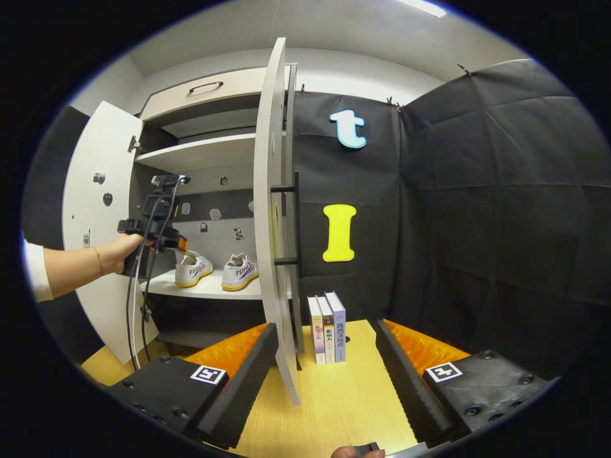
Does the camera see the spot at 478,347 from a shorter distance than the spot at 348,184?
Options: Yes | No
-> Yes
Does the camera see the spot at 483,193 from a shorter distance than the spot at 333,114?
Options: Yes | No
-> Yes
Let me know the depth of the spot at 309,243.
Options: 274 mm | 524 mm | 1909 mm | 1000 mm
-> 1000 mm
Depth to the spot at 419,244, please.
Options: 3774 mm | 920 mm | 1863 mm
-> 920 mm
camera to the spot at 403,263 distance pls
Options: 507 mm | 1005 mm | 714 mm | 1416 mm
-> 1005 mm
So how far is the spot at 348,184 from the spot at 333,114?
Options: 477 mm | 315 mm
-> 477 mm
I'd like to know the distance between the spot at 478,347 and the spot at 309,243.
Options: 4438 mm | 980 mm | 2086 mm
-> 980 mm
